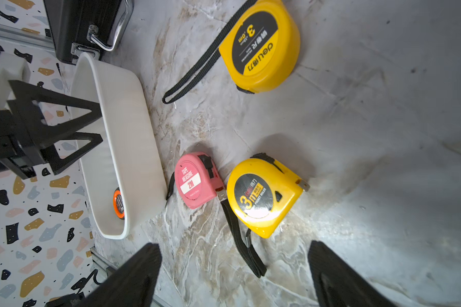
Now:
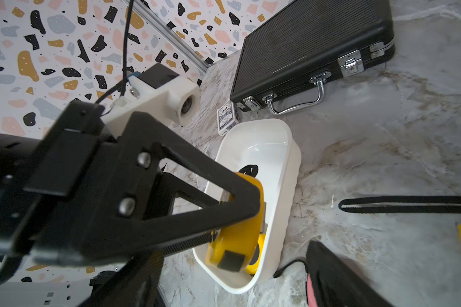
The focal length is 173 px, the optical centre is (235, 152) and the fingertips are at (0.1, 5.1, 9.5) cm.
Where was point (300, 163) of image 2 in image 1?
[142, 86]
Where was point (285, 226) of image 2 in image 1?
[155, 152]
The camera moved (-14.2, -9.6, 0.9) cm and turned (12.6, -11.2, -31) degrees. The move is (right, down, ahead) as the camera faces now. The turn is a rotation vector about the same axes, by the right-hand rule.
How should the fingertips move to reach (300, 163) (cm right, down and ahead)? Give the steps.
In image 1: (142, 86)
Lens distortion: small
Corrected for the turn = (142, 86) rotated by (-12.6, 11.2, 31) degrees = (216, 103)
Parallax in x = 216 − 300 = -84 px
Pixels from centre = 216 − 235 = -19 px
Depth = (focal length × move right − pixels from centre × move ahead) ÷ parallax = (173 × (-14.2) − (-19) × 0.9) ÷ (-84) = (-2456.6 − (-17.1)) ÷ (-84) = -2439.5 ÷ (-84) = 29.0 cm
Right of the camera = (x − centre x) × depth ÷ focal length = (300 − 235) × 29.0 ÷ 173 = 10.9 cm
Down from the camera = (y − centre y) × depth ÷ focal length = (163 − 152) × 29.0 ÷ 173 = 1.8 cm
Offset = (right, down, depth) − fingertips = (10.9, 1.8, 29.0) − (0.1, 5.1, 9.5) = (10.8, -3.3, 19.5) cm
Between the fingers? no
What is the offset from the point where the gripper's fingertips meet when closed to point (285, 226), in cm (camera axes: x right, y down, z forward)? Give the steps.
In image 1: (155, 152)
Lens distortion: small
Corrected for the turn = (155, 152) rotated by (-12.6, 11.2, 31) degrees = (193, 157)
Parallax in x = 193 − 285 = -92 px
Pixels from centre = 193 − 235 = -42 px
Depth = (focal length × move right − pixels from centre × move ahead) ÷ parallax = (173 × (-14.2) − (-42) × 0.9) ÷ (-92) = (-2456.6 − (-37.8)) ÷ (-92) = -2418.8 ÷ (-92) = 26.3 cm
Right of the camera ≈ 7.7 cm
Down from the camera ≈ 10.5 cm
Offset = (right, down, depth) − fingertips = (7.7, 10.5, 26.3) − (0.1, 5.1, 9.5) = (7.6, 5.4, 16.8) cm
Between the fingers? no
